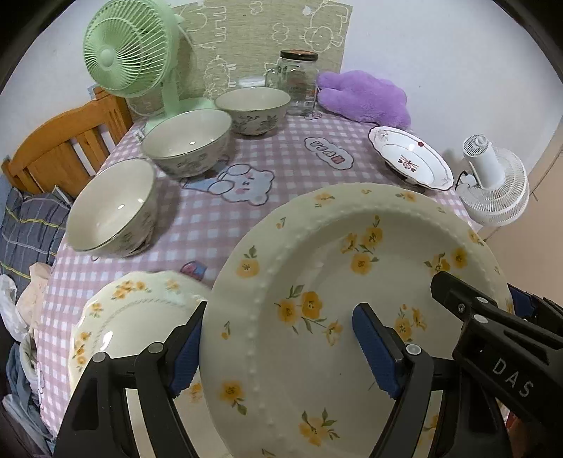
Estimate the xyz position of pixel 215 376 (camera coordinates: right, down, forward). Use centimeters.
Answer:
(-3.0, 5.7, 7.9)

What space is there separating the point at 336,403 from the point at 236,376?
0.061m

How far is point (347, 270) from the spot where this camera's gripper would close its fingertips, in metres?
0.045

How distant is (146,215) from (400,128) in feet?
1.762

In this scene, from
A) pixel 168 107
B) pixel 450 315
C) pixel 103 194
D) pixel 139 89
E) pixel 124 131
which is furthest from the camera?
pixel 124 131

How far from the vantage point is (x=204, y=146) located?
21.0 cm

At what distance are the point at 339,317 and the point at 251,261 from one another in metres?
0.062

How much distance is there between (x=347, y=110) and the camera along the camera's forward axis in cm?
37.9

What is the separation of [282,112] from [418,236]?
0.270 meters

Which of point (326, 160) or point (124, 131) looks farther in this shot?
point (124, 131)

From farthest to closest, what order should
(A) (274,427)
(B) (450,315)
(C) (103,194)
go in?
1. (C) (103,194)
2. (B) (450,315)
3. (A) (274,427)

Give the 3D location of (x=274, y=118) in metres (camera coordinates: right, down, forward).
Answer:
(-0.013, -0.195, 0.289)

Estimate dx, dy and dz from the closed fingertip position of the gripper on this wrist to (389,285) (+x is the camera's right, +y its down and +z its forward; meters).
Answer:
(0.071, -0.009, 0.000)

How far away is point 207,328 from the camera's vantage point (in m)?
0.090

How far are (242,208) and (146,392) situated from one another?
8.98 inches

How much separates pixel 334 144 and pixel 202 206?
244mm

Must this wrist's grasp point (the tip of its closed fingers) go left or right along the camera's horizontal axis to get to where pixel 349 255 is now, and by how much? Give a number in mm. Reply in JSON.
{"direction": "right", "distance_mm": 42}

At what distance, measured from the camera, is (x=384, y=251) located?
0.445 feet

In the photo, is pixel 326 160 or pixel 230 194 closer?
pixel 230 194

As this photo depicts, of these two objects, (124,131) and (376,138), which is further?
(124,131)

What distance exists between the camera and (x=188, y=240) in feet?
0.747

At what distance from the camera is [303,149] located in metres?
0.324

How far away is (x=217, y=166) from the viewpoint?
0.293 m

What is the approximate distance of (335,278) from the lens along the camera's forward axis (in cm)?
12.9

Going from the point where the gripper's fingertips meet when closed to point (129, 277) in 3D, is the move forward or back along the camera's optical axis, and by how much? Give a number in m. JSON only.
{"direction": "forward", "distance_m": 0.032}

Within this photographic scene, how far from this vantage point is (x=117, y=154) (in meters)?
0.315

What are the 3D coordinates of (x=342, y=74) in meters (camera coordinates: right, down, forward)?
(0.132, -0.388, 0.361)
